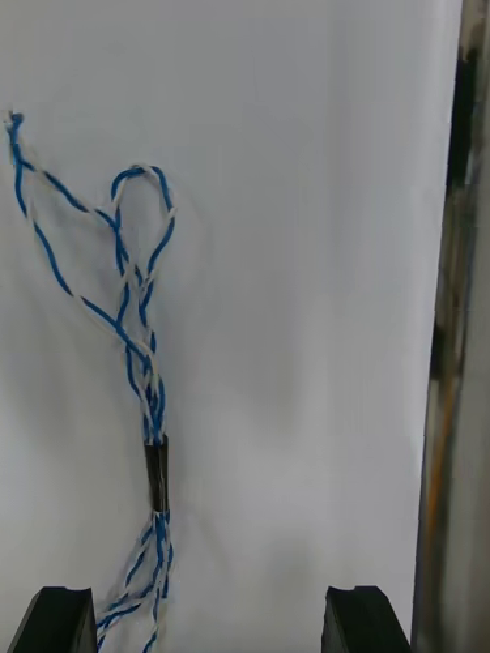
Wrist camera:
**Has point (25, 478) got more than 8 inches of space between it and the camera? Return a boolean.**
False

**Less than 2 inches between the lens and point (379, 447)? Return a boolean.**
False

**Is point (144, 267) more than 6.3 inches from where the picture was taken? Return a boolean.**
False

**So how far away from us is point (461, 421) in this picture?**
4.9 inches

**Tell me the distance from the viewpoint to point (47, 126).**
4.0 inches

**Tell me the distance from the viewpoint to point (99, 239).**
4.3 inches

